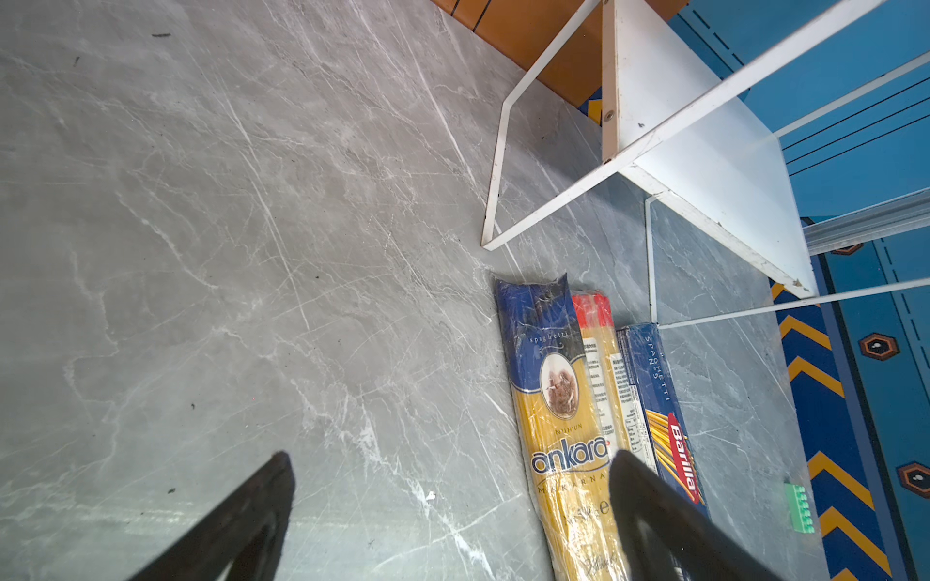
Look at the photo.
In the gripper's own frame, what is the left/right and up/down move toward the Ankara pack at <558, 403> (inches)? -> The in-plane displacement from the gripper axis to the Ankara pack at <558, 403> amounts to 3.9 in right and 5.4 in down.
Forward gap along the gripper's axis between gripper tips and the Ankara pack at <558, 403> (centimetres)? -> Roughly 16.0 cm.
